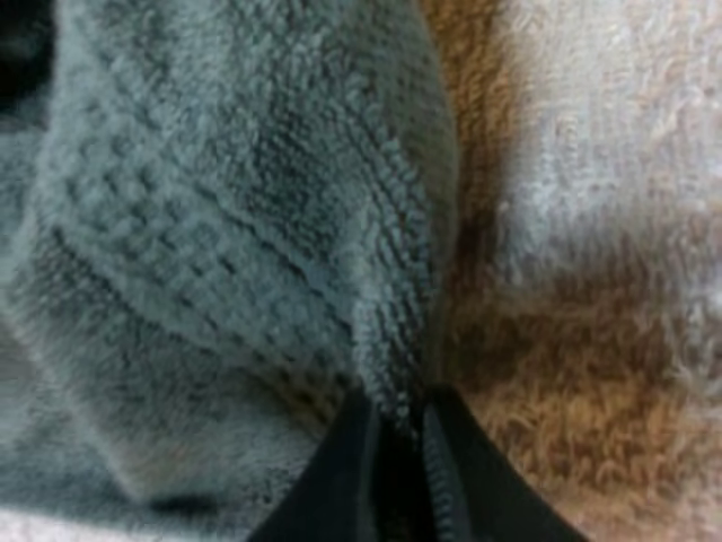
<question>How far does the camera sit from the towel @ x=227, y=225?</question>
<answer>Looks like 0.128 m.</answer>
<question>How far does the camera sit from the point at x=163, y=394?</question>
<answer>Looks like 0.143 m.</answer>
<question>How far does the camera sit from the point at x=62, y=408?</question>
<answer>Looks like 0.150 m.</answer>
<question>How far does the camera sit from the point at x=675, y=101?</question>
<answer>Looks like 0.113 m.</answer>
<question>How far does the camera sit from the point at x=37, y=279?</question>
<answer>Looks like 0.141 m.</answer>
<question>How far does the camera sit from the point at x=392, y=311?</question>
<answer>Looks like 0.117 m.</answer>
